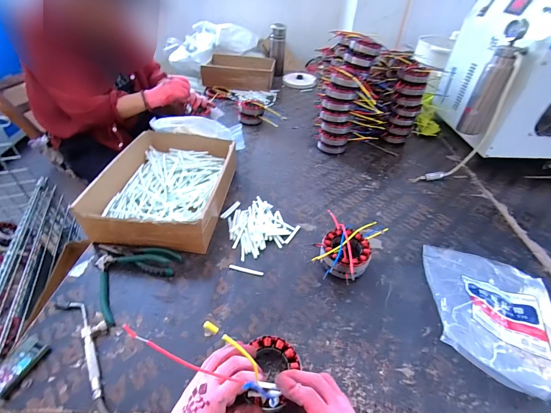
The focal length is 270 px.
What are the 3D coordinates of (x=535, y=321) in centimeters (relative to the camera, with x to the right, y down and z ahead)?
(41.6, 18.5, 43.9)

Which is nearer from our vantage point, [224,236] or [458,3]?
[224,236]

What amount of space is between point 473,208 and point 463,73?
18.65 inches

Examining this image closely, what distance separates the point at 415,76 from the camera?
2.546 feet

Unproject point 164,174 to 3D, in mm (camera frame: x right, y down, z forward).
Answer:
(-272, -79, 669)

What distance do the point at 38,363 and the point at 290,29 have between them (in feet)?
6.374

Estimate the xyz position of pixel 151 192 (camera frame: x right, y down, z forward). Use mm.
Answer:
(-282, -31, 622)

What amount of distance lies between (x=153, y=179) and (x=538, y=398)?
781 millimetres

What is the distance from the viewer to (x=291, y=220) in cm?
62.3

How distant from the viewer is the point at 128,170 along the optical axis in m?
0.641

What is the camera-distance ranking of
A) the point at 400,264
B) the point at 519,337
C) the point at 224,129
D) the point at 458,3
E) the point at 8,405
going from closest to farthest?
the point at 8,405
the point at 519,337
the point at 400,264
the point at 224,129
the point at 458,3

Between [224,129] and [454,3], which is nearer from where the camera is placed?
[224,129]

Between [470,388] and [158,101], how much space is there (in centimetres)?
98.3

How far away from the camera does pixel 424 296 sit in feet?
1.611

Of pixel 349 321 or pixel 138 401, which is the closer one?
pixel 138 401

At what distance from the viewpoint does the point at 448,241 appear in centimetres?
58.6

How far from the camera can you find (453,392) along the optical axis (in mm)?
381

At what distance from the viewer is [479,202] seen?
693 mm

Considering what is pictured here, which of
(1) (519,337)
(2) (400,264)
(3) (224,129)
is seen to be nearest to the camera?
(1) (519,337)

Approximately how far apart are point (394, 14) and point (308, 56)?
60.7 cm

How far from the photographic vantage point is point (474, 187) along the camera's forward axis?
2.433 ft

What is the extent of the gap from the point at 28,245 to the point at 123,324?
65.7 cm

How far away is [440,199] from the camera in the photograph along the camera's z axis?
27.38 inches
